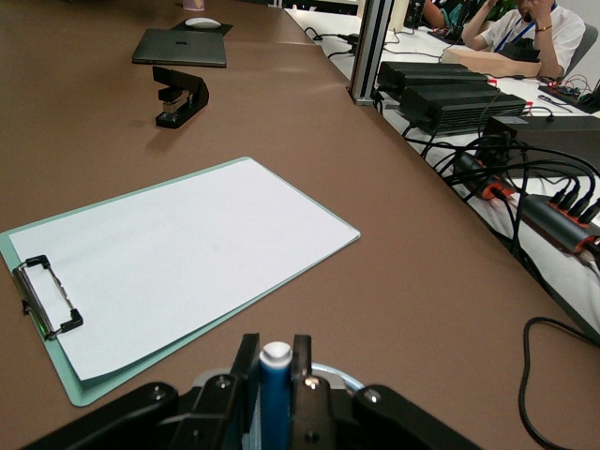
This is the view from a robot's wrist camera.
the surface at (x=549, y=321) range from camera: 34.9 cm
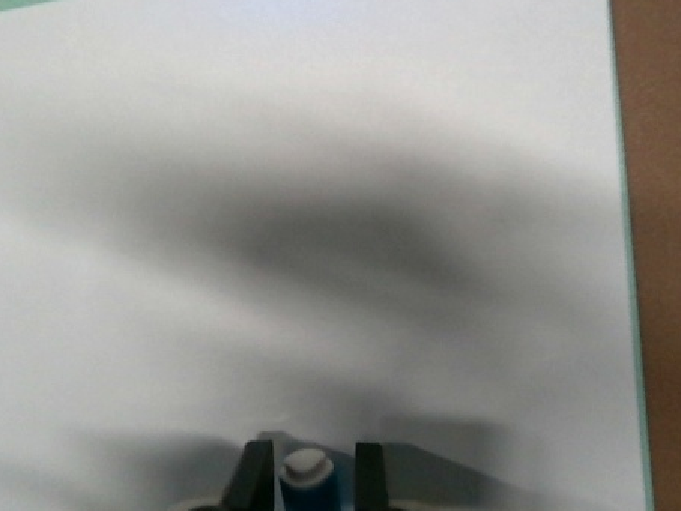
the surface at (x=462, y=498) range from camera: 16.5 cm
